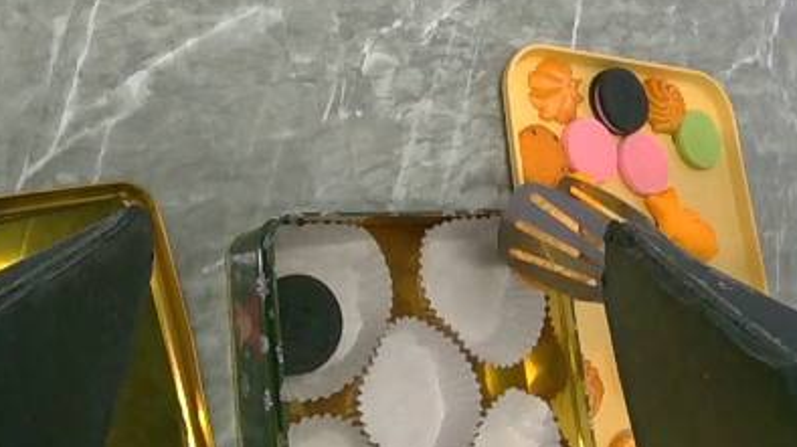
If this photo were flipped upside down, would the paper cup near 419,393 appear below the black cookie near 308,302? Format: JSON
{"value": "no"}

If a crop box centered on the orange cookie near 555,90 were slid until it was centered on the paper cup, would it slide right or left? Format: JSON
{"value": "left"}

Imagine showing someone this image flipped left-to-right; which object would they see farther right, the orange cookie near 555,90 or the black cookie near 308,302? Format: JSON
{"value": "the black cookie"}

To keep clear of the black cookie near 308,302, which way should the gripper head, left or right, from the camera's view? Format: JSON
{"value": "right"}

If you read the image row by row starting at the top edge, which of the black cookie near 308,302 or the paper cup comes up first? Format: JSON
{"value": "the black cookie"}

